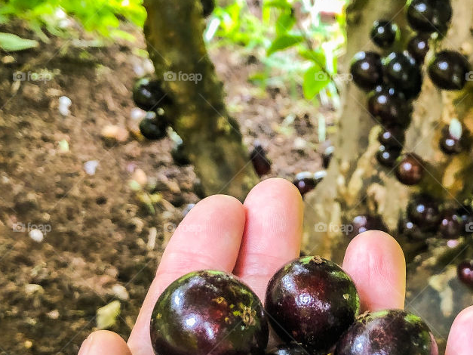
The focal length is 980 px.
### How much jaw opening does the glossy black berry at <311, 304> require?
I'd estimate 0.021 meters.

